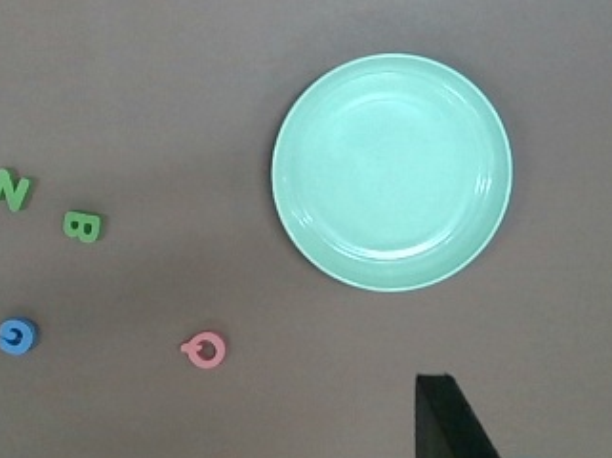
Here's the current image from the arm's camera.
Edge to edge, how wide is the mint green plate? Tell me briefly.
7.8 inches
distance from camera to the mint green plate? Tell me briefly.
Depth: 24.8 inches.
